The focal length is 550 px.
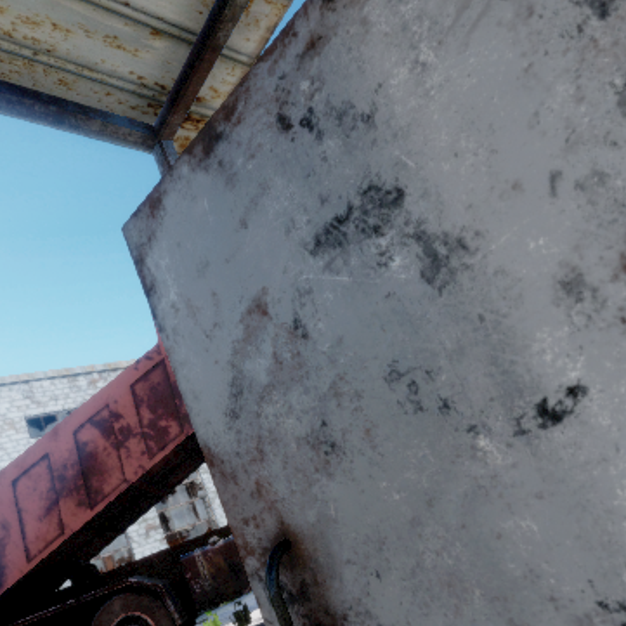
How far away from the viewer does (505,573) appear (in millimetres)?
849

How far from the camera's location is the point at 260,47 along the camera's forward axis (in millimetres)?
2137

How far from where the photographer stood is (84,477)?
7652 mm

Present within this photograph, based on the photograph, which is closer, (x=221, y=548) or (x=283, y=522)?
(x=283, y=522)

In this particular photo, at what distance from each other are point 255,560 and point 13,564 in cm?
786

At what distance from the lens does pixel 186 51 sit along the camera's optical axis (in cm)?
205

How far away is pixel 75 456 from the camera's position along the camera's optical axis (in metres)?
7.72

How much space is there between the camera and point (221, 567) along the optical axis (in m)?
7.31

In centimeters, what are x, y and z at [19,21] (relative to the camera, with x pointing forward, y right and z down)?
(176, -93, -90)

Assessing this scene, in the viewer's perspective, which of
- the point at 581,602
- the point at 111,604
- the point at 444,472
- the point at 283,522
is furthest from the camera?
the point at 111,604

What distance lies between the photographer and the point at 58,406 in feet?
75.9

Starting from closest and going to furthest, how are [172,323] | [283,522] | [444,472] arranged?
[444,472], [283,522], [172,323]

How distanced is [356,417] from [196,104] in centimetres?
168

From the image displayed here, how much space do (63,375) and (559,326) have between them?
2594cm

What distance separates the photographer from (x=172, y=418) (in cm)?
813

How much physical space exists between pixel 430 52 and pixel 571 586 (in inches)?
32.5

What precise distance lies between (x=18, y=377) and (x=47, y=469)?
56.7ft

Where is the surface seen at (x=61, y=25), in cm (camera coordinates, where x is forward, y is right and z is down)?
(182, -82, -91)

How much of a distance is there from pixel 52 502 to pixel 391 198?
8163mm

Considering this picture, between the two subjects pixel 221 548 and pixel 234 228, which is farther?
pixel 221 548

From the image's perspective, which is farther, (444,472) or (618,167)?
(444,472)

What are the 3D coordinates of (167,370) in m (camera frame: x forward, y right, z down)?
(8.38, -2.29, 0.91)

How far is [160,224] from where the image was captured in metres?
1.35
